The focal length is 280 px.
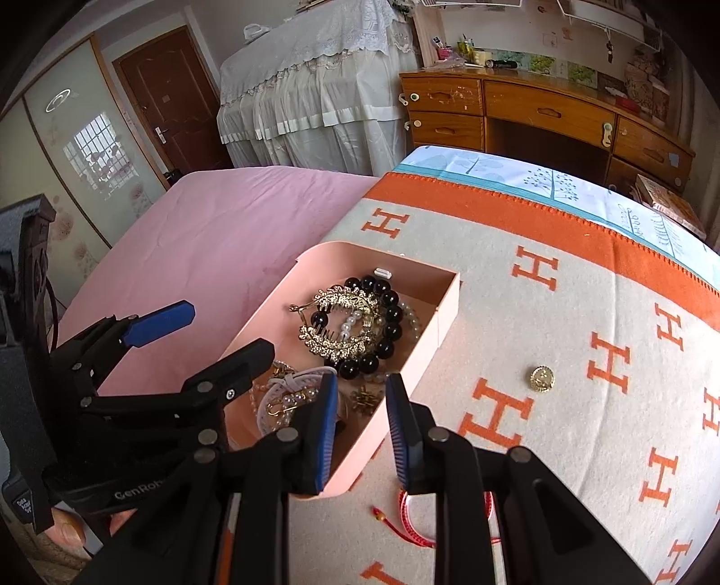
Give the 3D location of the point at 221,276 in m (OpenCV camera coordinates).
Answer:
(-0.310, -0.074, 0.554)

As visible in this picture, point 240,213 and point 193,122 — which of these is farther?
point 193,122

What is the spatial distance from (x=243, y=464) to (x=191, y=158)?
3.235 m

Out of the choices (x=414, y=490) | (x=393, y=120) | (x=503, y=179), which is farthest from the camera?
(x=393, y=120)

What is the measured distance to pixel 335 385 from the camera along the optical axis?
0.114 m

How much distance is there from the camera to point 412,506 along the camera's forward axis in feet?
0.467

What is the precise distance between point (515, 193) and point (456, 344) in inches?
9.22

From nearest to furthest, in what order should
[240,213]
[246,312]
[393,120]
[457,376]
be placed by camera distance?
1. [457,376]
2. [246,312]
3. [240,213]
4. [393,120]

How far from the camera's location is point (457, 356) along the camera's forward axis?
197 mm

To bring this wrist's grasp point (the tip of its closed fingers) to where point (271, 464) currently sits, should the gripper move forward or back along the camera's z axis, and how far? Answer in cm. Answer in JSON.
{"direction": "back", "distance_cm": 6.6}

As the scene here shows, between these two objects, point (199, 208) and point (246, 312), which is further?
point (199, 208)

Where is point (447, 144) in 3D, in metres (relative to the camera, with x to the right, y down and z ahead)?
(0.361, -0.696, 0.967)

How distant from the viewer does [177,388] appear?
1.326 ft

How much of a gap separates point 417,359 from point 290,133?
4.970 feet

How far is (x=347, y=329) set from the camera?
22.6 cm

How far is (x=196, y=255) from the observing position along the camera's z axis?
2.140ft

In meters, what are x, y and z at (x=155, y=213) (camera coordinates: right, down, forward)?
(-1.116, -0.528, 1.121)

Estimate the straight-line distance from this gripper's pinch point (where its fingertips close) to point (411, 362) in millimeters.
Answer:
44

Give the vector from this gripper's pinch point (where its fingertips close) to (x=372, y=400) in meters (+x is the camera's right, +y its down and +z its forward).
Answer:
(0.007, 0.027, 0.057)

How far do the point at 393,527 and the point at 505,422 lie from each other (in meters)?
0.102

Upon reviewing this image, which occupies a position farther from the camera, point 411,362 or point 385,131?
point 385,131

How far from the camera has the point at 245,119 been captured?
135.9 centimetres

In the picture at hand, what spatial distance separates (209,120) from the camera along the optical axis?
2.130m

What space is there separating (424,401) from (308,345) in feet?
0.310

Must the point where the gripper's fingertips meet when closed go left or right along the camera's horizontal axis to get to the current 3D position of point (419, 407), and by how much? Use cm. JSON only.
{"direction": "right", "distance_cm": 2.0}

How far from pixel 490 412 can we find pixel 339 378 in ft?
0.375

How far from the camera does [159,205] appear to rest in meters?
1.186
